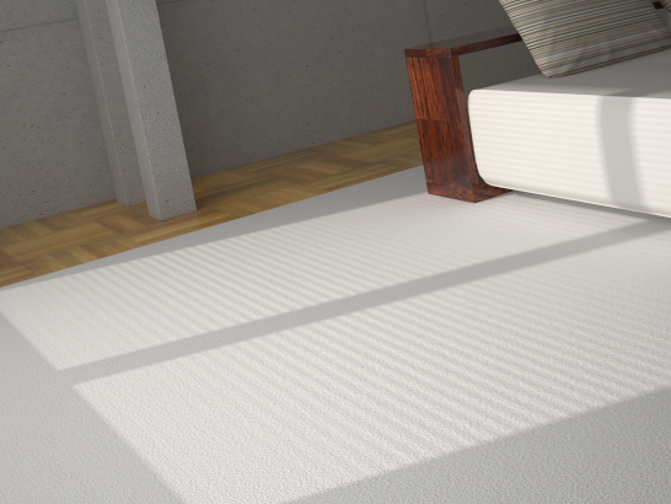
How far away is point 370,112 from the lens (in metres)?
7.32

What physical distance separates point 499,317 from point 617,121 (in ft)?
3.21

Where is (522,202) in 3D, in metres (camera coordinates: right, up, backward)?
(0.83, 0.22, -4.79)

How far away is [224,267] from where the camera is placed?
467cm

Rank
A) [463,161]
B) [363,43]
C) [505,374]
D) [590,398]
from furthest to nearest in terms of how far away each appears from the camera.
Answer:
1. [363,43]
2. [463,161]
3. [505,374]
4. [590,398]

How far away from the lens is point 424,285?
392 centimetres

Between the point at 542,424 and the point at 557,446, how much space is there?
13cm

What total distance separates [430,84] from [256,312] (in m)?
1.56

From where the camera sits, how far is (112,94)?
243 inches

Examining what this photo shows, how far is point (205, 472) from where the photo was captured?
2.84 m

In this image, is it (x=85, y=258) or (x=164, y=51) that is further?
(x=164, y=51)

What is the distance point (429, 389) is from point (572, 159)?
1549mm

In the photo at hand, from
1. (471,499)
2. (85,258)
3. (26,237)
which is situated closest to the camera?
(471,499)

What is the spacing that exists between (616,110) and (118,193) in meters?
3.37

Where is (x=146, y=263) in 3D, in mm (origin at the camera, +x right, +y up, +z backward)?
(-832, -43, -4978)

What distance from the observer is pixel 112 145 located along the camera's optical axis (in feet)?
20.5

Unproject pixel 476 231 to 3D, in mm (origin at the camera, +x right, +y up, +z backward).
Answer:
(578, 82, -4470)

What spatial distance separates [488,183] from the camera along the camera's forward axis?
4.89 m

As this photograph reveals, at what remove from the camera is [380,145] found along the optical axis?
6.77 m

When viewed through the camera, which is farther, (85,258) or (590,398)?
(85,258)

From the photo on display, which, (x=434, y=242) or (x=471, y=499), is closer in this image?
(x=471, y=499)

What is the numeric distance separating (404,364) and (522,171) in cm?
158

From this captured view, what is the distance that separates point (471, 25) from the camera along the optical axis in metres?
7.58
